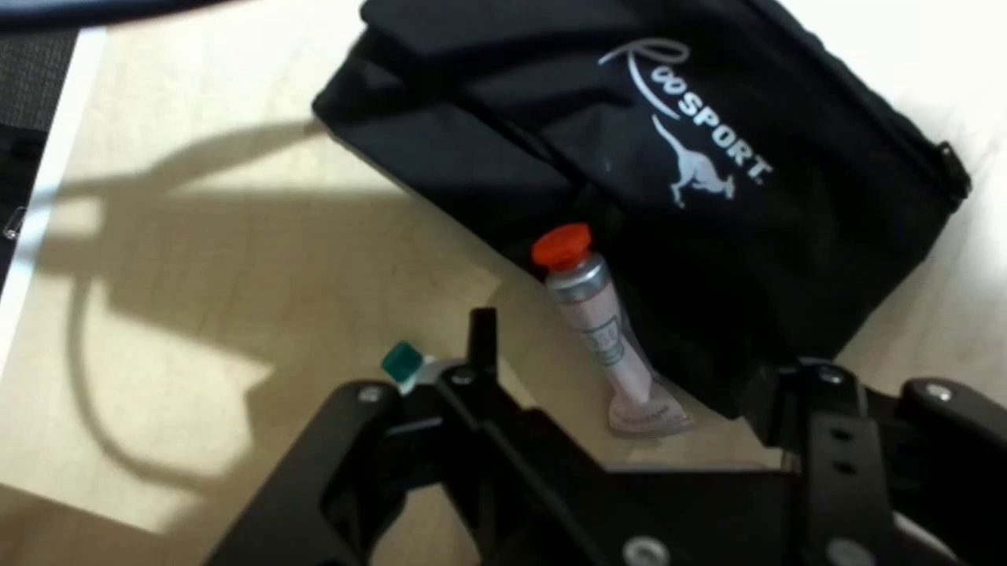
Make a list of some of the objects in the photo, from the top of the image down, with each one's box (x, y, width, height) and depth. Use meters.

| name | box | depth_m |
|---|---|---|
| black fabric pouch | [314, 0, 655, 417] | 0.166 |
| small tube with orange cap | [532, 223, 160, 213] | 0.161 |

